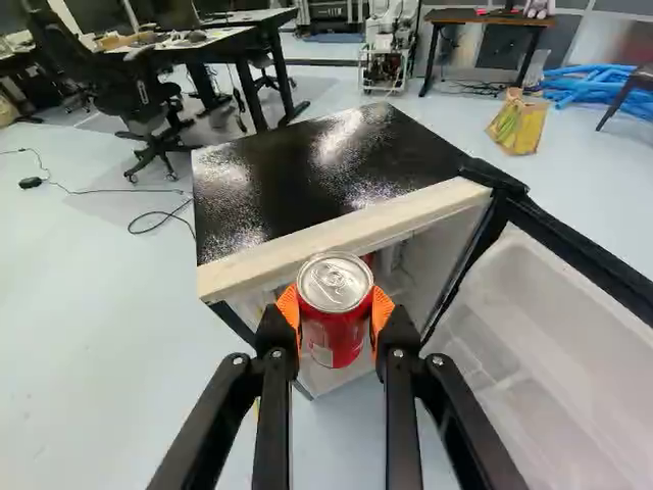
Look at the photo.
range the fridge located at (541,316) to the silver lid located at (334,281): 38 cm
the silver lid located at (334,281) breadth: 5 cm
depth at the fridge located at (541,316): 37 cm
